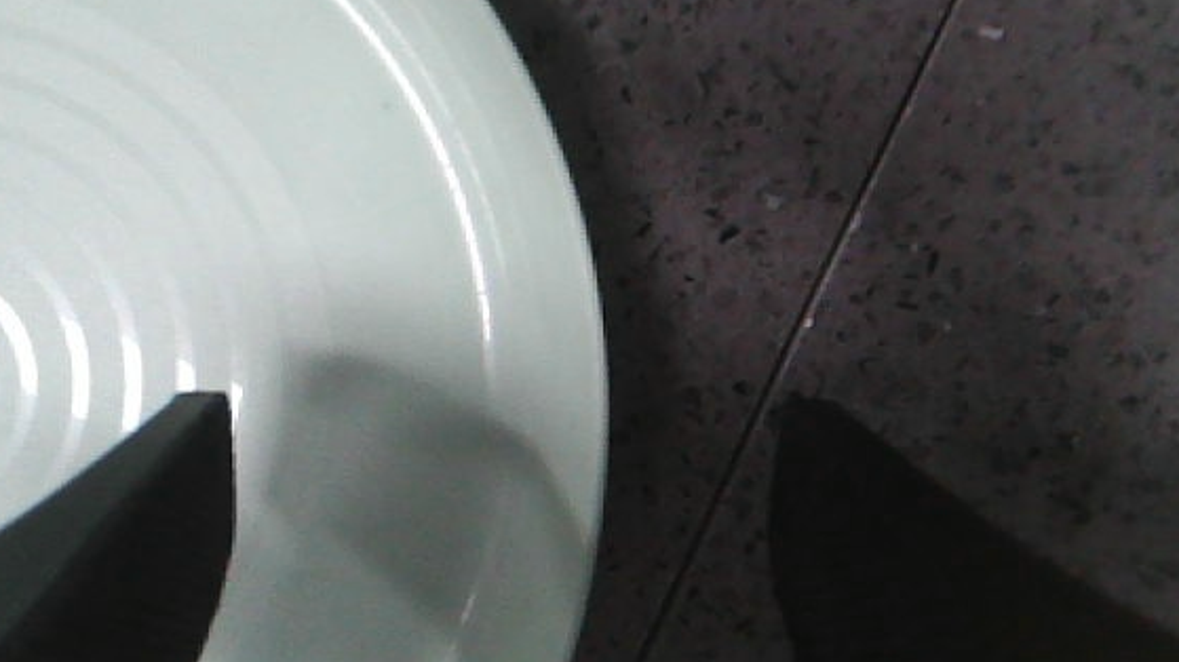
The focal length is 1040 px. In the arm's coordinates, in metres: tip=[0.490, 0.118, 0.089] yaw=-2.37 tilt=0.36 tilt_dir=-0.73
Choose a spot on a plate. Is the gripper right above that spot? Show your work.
Plate: pixel (190, 119)
Where the gripper would land: (511, 415)
Gap right in the picture ~ -0.048 m
Gap up in the picture ~ 0.042 m
Picture right, in the arm's axes = (cos(yaw), sin(yaw)) = (cos(-2.37), sin(-2.37)) = (-0.717, -0.697)
Picture up, in the arm's axes = (-sin(yaw), cos(yaw)) = (0.697, -0.717)
Move = gap right * picture right + gap up * picture up = -0.048 * (-0.717, -0.697) + 0.042 * (0.697, -0.717) = (0.064, 0.003) m
Goal = tip + move = (0.490, 0.118) + (0.064, 0.003) = (0.554, 0.121) m
Distance to move = sqrt(0.064**2 + 0.003**2) = 0.064 m
Lined up (within 0.02 m)? 0.064 >= 0.02, so no
